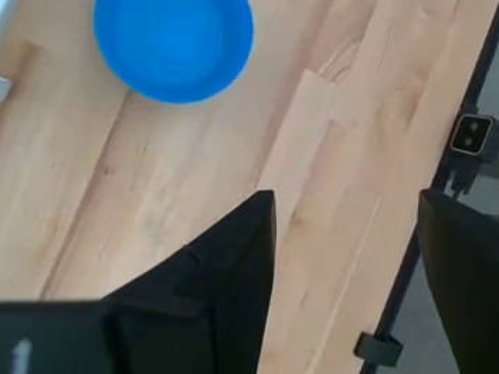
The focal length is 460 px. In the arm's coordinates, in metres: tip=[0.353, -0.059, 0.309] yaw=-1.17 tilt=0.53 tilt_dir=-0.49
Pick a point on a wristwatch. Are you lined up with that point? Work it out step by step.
Wristwatch: pixel (474, 136)
Spot straight below the gripper: (168, 149)
Offset right in the image ≈ 0.314 m
Offset up in the image ≈ 0.008 m
Image right, in the arm's axes = (cos(yaw), sin(yaw)) = (cos(-1.17), sin(-1.17)) = (0.390, -0.921)
Image up, in the arm's axes = (-sin(yaw), cos(yaw)) = (0.921, 0.390)
Move = offset right × image right + offset up × image up = 0.314 × (0.390, -0.921) + 0.008 × (0.921, 0.390) = (0.130, -0.286) m
New position = tip + move = (0.353, -0.059) + (0.130, -0.286) = (0.483, -0.345) m
Length of the move = √(0.130² + (-0.286)²) = 0.314 m
Lined up (within 0.02 m)? 0.314 ≥ 0.02, so no
